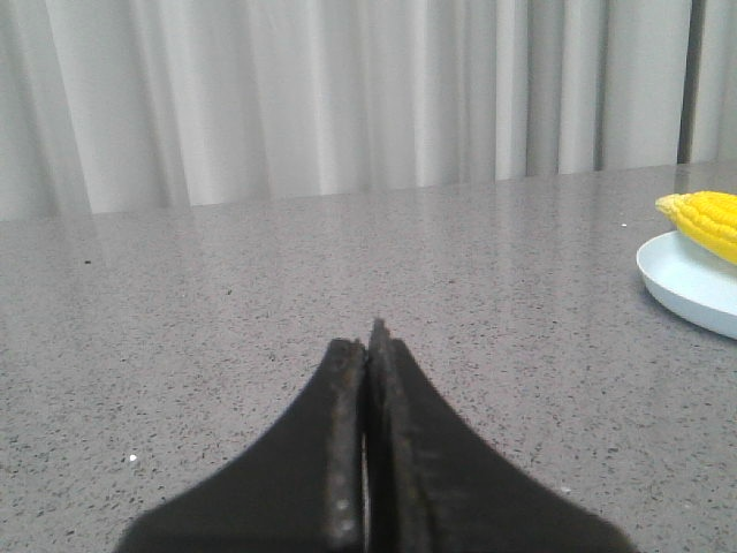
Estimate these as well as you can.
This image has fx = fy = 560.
What distance is the surface at <268, 182> from the camera at? Roughly is fine. -> 77 cm
The surface at <650, 190> from the surface at <98, 285>, distance? Roughly is fine. -> 59 cm
What is the distance between the camera and the surface at <77, 216>? Roughly is fine. -> 76 cm
Find the distance between the surface at <719, 234> and the surface at <513, 401>. Roughly is fine. -> 22 cm
I'd like to know the distance between the surface at <77, 216> and the surface at <268, 182>. Roughly is fine. -> 26 cm
How far is the surface at <257, 339> from where the picture was taken? Roughly is fine. -> 37 cm
In this picture, how far from the camera is the surface at <513, 401>? Roughly is fine. -> 29 cm
Could you estimate how far the surface at <719, 234> is from the camera? Roughly is fine. -> 39 cm
